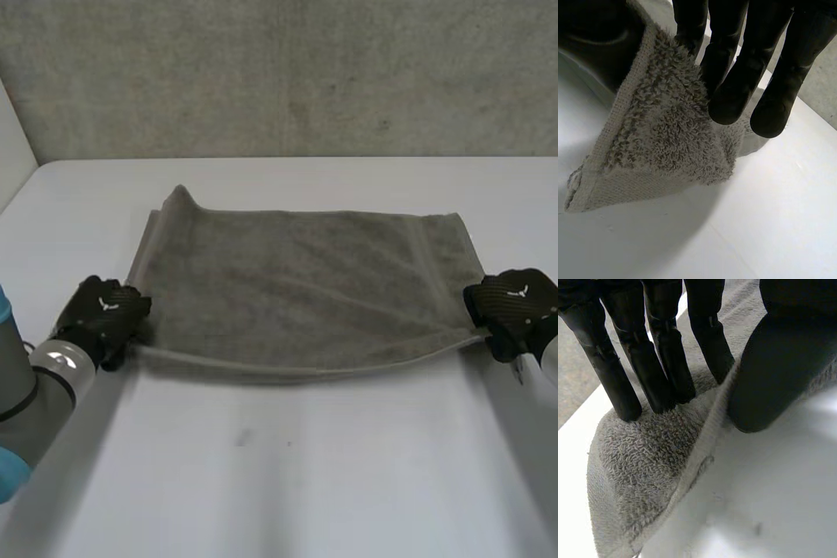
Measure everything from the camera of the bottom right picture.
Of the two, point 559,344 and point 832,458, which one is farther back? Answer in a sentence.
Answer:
Of the two, point 559,344 and point 832,458, the farther is point 559,344.
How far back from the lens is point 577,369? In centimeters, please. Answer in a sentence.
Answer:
Point 577,369 sits 56.9 centimeters from the camera.
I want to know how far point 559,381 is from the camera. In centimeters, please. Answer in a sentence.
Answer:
Relative to the camera, point 559,381 sits at a depth of 55.7 centimeters.
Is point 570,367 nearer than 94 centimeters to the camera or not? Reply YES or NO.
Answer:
YES
